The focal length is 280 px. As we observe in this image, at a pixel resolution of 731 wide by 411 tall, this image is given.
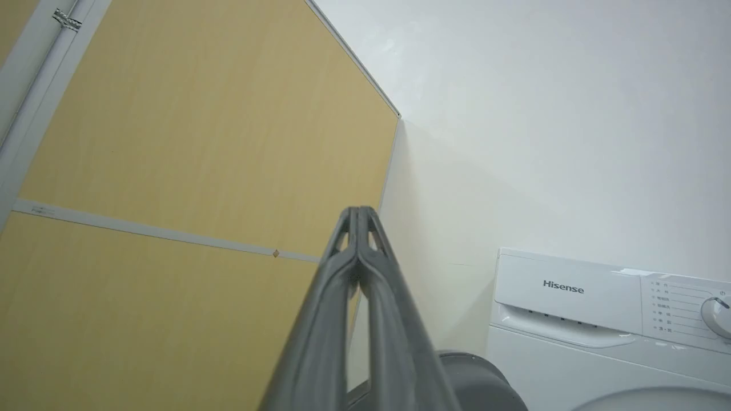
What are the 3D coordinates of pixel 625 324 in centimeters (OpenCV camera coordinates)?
(38.2, 18.0, 38.1)

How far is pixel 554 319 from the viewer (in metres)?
0.423

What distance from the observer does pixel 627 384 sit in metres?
0.360

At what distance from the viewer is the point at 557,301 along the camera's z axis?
1.400ft

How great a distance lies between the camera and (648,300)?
38.0 centimetres

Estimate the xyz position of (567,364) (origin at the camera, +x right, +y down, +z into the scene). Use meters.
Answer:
(0.305, 0.244, 0.397)

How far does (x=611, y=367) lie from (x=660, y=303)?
0.116 m

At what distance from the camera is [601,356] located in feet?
1.252

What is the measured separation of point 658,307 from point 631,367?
9.3 centimetres

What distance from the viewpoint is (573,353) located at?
397mm

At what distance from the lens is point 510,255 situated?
0.486m

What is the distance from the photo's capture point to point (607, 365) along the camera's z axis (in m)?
0.375

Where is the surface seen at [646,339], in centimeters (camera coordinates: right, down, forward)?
(40.1, 19.7, 36.5)

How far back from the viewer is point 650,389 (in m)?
0.352

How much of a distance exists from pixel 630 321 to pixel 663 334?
40mm
